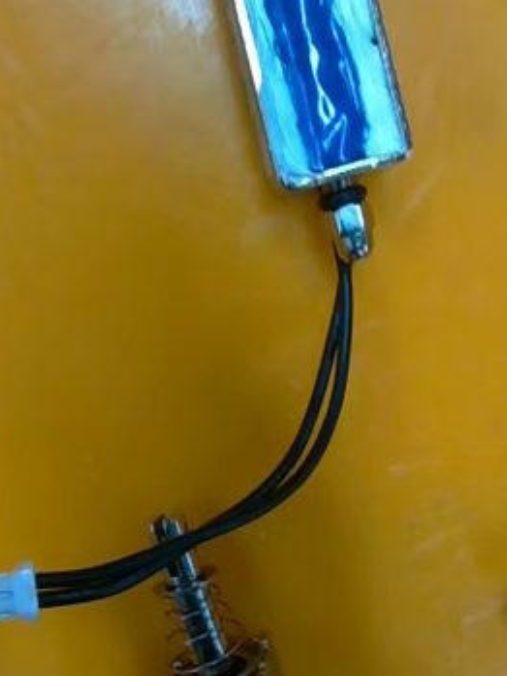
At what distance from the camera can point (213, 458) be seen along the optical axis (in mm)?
107

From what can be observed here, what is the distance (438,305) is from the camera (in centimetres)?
10.7

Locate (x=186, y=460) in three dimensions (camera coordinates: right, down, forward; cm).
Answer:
(-1.0, 1.7, 10.7)

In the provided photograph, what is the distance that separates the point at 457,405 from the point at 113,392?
49 millimetres

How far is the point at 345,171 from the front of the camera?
8.8 cm

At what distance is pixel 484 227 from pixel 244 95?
37 millimetres

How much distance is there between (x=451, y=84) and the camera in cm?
10.2

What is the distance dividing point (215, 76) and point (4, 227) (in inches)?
1.32

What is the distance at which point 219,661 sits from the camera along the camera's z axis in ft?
0.340

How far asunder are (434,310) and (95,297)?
4.6 centimetres

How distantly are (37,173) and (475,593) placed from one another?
0.087m

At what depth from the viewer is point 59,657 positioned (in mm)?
111

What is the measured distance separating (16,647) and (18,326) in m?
0.049

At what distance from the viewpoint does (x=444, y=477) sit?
11.0cm

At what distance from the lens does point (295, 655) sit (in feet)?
0.370

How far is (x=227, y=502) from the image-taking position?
0.109 metres

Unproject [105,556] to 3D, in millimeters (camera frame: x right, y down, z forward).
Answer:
(-22, 32, 109)

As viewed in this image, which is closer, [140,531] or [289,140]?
[289,140]

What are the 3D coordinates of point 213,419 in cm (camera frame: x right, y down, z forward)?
(-0.6, 1.2, 10.7)
